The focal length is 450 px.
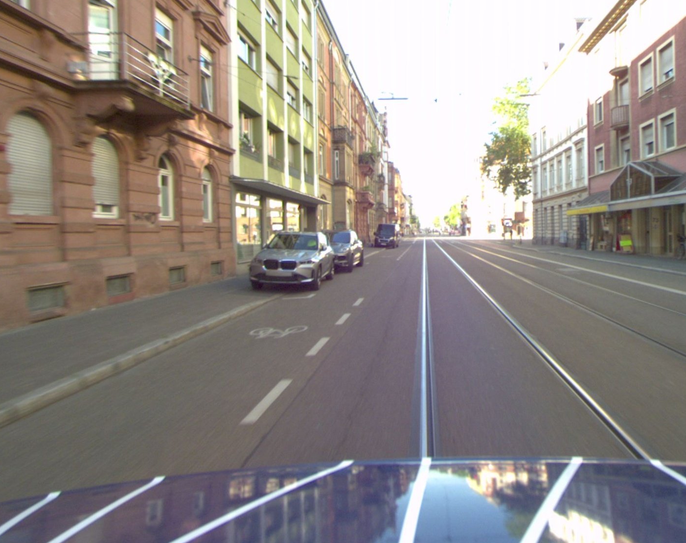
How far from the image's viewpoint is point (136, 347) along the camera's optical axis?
7.47 m

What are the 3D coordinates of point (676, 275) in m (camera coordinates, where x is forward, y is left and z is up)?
(12.89, -10.94, -0.17)

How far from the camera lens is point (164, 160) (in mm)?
12885

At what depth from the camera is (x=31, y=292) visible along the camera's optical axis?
865 cm

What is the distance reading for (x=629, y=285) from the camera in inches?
452

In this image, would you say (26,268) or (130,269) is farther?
(130,269)

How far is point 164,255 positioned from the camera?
41.2 feet

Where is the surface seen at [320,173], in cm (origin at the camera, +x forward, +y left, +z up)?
(2920, 118, 638)

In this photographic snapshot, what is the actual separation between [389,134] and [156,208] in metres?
69.2

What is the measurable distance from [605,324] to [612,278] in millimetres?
7386

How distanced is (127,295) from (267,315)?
3332 millimetres

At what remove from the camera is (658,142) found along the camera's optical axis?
18.3m

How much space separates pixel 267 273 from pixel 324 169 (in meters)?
20.2

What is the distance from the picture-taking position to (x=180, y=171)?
13.2m

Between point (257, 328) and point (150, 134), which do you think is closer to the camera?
point (257, 328)

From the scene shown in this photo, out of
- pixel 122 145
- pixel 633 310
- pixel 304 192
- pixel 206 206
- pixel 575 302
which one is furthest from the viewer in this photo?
pixel 304 192

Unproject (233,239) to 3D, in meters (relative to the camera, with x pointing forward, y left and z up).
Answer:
(16.46, 3.61, 1.16)

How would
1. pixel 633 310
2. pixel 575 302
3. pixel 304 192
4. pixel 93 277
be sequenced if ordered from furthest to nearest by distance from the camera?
pixel 304 192
pixel 93 277
pixel 575 302
pixel 633 310

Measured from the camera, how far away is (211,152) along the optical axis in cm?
1479

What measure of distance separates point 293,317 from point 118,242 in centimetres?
453

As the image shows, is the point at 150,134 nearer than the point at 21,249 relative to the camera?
No

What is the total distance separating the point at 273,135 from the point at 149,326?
14.8 metres

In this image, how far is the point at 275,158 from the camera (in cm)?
2184
